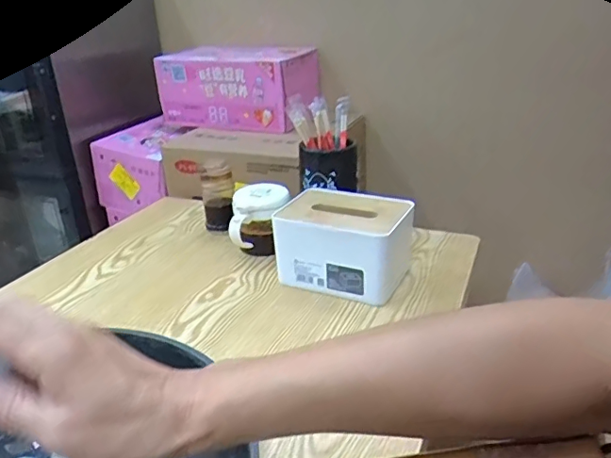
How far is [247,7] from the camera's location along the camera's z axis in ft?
3.88

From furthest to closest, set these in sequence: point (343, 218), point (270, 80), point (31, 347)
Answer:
1. point (270, 80)
2. point (343, 218)
3. point (31, 347)

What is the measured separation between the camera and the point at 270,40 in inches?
46.72

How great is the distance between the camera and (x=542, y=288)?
3.557ft

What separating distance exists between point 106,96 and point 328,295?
753 millimetres

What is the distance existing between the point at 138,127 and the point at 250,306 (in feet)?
2.29

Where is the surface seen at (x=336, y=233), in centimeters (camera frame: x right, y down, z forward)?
(3.6, 0.5, 63.3)

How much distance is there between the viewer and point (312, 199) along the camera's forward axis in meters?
0.78

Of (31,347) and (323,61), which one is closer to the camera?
(31,347)

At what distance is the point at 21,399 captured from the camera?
0.27 metres

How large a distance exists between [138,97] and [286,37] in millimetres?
345

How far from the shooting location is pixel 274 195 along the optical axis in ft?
2.52

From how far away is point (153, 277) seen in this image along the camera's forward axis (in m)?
0.74

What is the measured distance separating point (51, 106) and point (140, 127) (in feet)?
0.67

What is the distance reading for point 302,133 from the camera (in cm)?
76.2

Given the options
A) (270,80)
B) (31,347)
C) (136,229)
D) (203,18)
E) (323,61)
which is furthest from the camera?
(203,18)

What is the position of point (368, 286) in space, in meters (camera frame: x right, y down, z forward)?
(0.076, 0.069, 0.642)

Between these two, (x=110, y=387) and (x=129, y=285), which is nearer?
(x=110, y=387)

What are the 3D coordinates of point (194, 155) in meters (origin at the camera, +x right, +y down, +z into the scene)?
(-0.210, -0.141, 1.009)

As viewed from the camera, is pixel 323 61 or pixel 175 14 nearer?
pixel 323 61

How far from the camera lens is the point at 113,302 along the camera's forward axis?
677 millimetres

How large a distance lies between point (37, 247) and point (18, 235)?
62mm

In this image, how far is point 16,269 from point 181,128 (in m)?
0.71
